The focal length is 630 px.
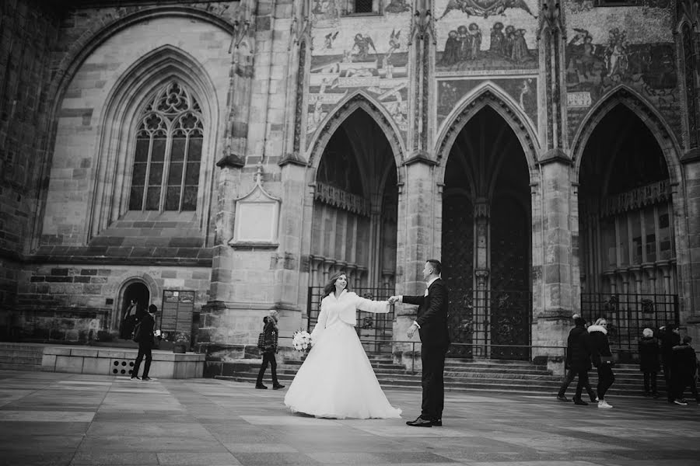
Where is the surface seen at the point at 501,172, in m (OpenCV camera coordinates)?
(4.93, -1.99, 20.64)

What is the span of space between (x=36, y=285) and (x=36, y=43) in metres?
7.85

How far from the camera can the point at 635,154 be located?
18.5 m

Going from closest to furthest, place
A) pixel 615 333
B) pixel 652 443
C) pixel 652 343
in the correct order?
1. pixel 652 443
2. pixel 652 343
3. pixel 615 333

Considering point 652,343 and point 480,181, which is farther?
point 480,181

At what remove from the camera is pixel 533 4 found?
17.3m

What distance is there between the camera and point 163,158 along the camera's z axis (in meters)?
21.2

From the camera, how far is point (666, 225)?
17.1 metres

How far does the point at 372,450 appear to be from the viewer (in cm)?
450

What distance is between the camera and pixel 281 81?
17.8m

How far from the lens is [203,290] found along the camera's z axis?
18.8 m

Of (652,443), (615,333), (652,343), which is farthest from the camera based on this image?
(615,333)

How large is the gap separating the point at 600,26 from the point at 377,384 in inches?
542

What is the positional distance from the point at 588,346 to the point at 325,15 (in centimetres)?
1200

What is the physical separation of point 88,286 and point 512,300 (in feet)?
43.1

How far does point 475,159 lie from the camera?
20328 millimetres

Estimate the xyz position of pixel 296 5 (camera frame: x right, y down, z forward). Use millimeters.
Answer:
(-1506, -6452, 17891)

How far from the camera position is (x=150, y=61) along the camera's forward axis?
69.9 feet

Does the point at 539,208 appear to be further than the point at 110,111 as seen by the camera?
No

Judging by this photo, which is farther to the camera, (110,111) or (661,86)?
(110,111)

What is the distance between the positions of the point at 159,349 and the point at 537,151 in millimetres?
11669

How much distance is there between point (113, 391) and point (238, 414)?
317cm

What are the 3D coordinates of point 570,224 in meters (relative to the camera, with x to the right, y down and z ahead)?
(5.56, -0.21, 15.97)
